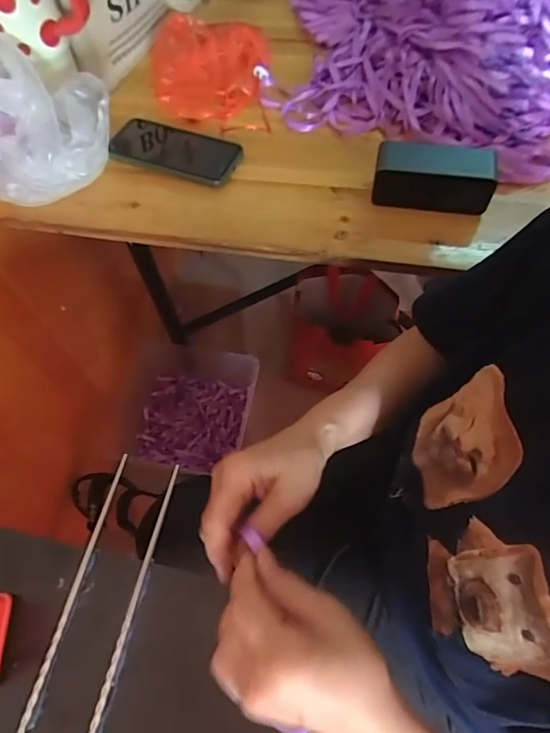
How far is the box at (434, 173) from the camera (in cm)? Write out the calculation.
Edge pixels: (375, 172), (497, 183)
Actual size: about 14.0 cm
Size in the image = sqrt((497 - 375)^2 + (183 - 172)^2) = 122 px
Focal length: about 490 px
Depth = focal length * actual size / size in the image = 490 * 14.0 / 122 = 56.2 cm
